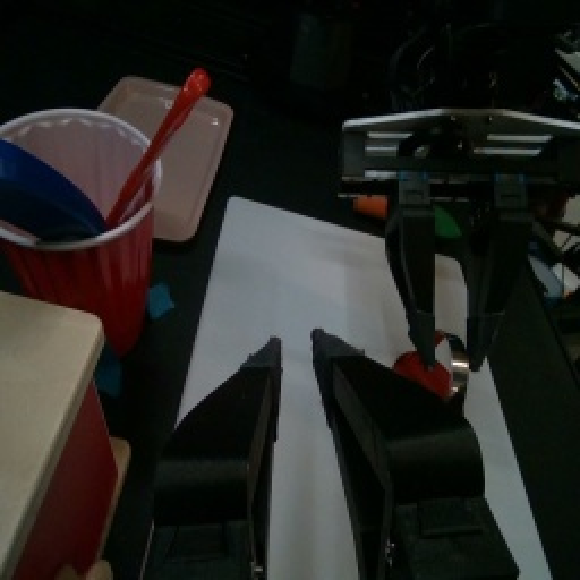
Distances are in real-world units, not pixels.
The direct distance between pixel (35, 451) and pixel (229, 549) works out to 99mm.
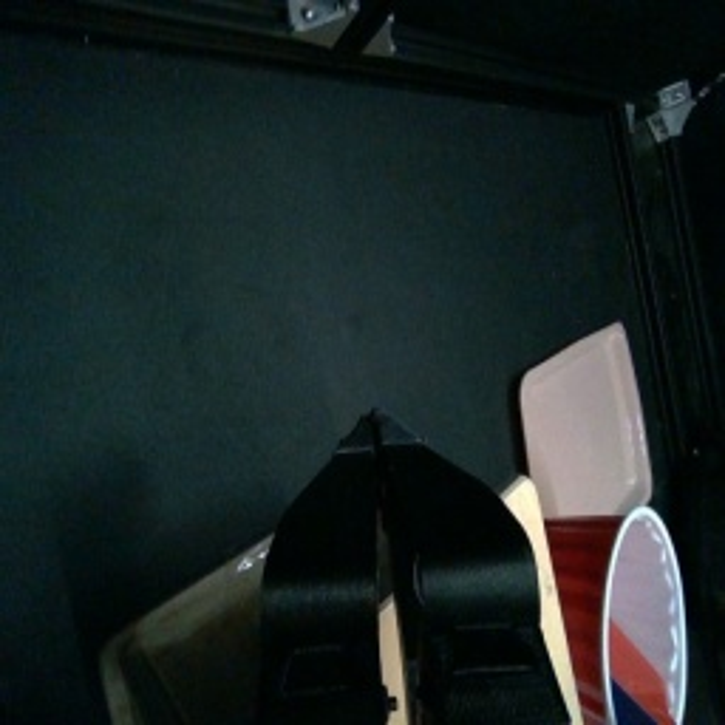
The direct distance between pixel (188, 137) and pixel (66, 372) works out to 104mm.
